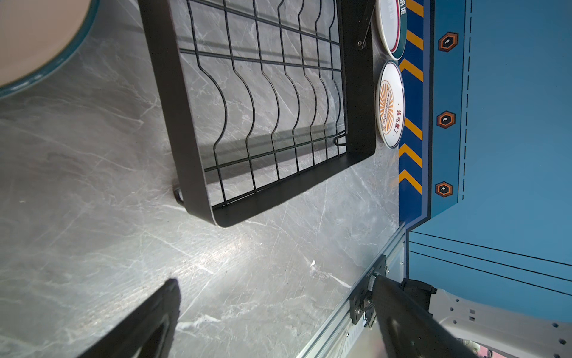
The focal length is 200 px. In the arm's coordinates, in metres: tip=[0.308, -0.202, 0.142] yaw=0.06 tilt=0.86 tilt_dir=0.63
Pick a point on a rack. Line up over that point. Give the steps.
Rack: pixel (278, 126)
Going straight down, the gripper lands at: (184, 230)
Error right in the image ≈ 0.116 m
Error up in the image ≈ 0.103 m
Image right, in the arm's axes = (cos(yaw), sin(yaw)) = (cos(0.06), sin(0.06)) = (0.998, 0.060)
Image up, in the arm's axes = (-sin(yaw), cos(yaw)) = (-0.060, 0.998)
Move = error right * image right + error up * image up = 0.116 * (0.998, 0.060) + 0.103 * (-0.060, 0.998) = (0.110, 0.110) m
Goal = tip + move = (0.308, -0.202) + (0.110, 0.110) = (0.418, -0.092) m
Distance to move = sqrt(0.110^2 + 0.110^2) = 0.156 m
Already lined up (within 0.02 m)? 0.156 >= 0.02, so no
